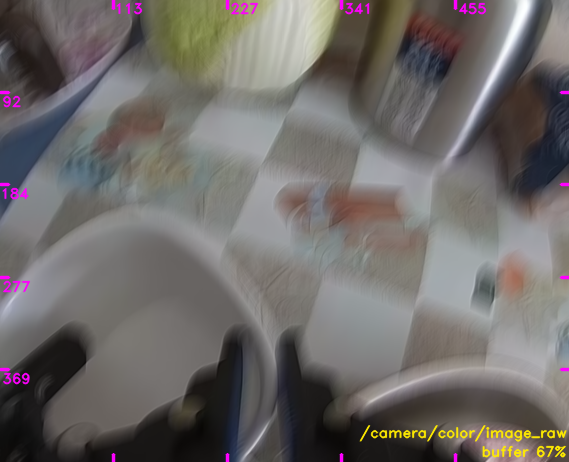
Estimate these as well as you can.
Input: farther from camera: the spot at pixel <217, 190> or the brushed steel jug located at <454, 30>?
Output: The spot at pixel <217, 190>
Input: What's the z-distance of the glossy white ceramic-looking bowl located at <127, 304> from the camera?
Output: About 16.0 cm
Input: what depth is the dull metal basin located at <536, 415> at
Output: About 14.7 cm
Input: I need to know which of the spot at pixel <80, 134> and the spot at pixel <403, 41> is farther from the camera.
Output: The spot at pixel <80, 134>
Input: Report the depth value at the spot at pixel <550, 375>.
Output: About 20.8 cm
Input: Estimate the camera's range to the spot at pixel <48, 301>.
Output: About 13.3 cm
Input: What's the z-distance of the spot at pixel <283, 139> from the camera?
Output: About 27.8 cm
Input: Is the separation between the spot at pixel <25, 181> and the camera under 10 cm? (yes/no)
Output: No
